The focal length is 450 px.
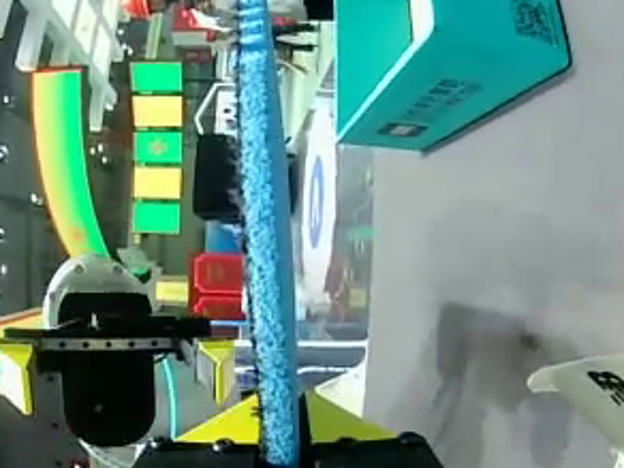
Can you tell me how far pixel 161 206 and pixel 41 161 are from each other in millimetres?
2275

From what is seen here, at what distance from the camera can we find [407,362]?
71.0 cm

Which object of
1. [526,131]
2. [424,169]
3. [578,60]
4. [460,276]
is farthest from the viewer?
[424,169]

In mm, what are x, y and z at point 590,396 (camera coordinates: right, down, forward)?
(86, 49, 113)

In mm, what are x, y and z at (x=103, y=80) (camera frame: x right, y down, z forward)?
(-3731, -2792, 7235)

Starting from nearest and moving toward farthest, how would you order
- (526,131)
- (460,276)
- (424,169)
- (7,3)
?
(526,131) < (460,276) < (424,169) < (7,3)

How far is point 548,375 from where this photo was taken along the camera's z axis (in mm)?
135

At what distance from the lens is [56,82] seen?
6.241 metres

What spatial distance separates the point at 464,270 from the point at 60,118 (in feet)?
24.759

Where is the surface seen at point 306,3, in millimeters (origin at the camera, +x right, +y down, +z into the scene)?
(-13, -1029, 1839)

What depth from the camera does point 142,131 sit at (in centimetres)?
728.3

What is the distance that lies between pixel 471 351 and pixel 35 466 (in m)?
8.319

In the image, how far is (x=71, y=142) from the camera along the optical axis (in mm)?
6610

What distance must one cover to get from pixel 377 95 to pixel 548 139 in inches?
7.08

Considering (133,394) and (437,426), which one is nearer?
(133,394)

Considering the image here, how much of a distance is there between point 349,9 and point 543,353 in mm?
578

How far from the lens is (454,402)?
53.5cm

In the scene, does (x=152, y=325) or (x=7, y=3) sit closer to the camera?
(x=152, y=325)

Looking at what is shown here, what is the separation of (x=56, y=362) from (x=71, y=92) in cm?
753.6

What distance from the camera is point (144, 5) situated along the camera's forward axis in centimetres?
165.1

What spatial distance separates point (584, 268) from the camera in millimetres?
324

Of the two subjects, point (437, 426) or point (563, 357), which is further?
point (437, 426)

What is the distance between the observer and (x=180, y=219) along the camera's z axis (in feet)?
24.711
